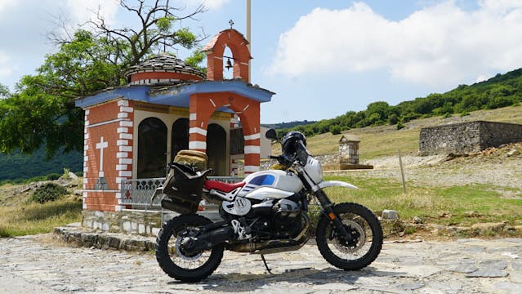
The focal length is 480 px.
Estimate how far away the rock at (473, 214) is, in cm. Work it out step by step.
Endpoints: (463, 214), (481, 214)
Physical size: about 39.0 cm
Size in the image = 481 - 463 = 18 px
Depth = focal length * physical size / size in the image = 480 * 39.0 / 18 = 1040.0 cm
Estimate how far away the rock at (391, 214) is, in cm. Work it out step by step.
Endpoints: (381, 213), (398, 215)
Physical size: about 35.2 cm
Size in the image = sqrt((398 - 381)^2 + (215 - 213)^2) = 17 px
Depth = focal length * physical size / size in the image = 480 * 35.2 / 17 = 993.9 cm
